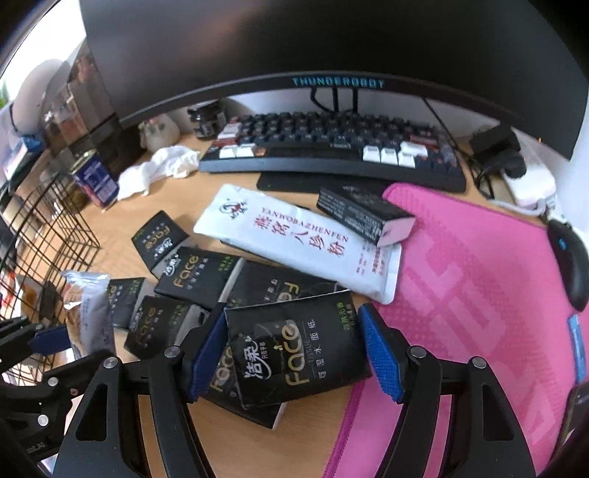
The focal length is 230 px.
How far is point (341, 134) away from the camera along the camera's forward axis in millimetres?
215

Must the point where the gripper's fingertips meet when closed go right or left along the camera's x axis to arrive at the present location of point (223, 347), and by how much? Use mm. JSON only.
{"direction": "left", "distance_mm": 34}

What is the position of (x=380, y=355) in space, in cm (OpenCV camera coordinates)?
(3.5, 4.4, 7.8)

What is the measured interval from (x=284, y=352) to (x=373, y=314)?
1.74 inches

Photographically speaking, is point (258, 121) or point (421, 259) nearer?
point (421, 259)

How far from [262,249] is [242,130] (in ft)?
0.625

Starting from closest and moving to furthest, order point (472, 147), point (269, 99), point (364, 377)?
point (364, 377), point (472, 147), point (269, 99)

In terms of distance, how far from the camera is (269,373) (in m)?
0.087

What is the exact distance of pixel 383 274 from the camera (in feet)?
0.442

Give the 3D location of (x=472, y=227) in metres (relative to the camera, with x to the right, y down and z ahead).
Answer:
(0.160, -0.016, 0.155)

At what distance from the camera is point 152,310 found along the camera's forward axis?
0.119 metres

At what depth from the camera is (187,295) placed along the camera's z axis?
0.134 meters

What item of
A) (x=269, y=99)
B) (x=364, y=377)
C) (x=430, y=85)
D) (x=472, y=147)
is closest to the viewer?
(x=364, y=377)

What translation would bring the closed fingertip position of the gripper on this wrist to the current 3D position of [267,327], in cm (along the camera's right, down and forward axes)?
(-1.3, 0.0, -3.3)

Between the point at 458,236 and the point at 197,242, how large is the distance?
0.736ft

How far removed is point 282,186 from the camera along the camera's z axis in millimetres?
211

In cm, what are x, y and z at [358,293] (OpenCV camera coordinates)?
(4.0, 2.9, 13.3)

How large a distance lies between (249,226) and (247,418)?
0.116 metres

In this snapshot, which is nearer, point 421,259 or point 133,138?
point 421,259

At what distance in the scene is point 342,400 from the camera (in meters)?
0.103

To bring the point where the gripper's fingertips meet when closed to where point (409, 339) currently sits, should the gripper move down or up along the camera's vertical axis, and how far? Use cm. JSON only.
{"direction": "down", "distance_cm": 2.0}

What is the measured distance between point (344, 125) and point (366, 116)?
35 millimetres

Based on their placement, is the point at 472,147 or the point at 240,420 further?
the point at 472,147

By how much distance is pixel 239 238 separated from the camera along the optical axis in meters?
0.143

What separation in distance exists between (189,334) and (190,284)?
6.3 centimetres

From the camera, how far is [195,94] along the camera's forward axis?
162 mm

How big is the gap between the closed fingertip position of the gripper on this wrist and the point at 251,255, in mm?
58
